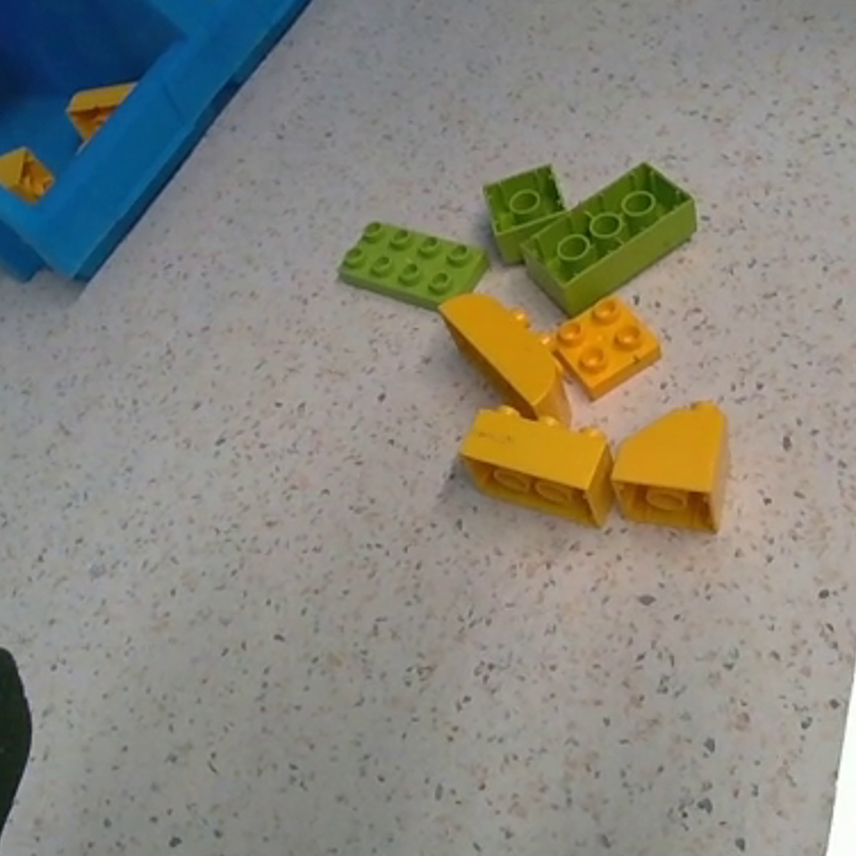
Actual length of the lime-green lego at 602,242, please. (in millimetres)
69
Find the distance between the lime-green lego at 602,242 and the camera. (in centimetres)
35.2
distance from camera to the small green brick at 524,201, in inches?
15.0
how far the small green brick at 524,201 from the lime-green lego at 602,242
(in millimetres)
46
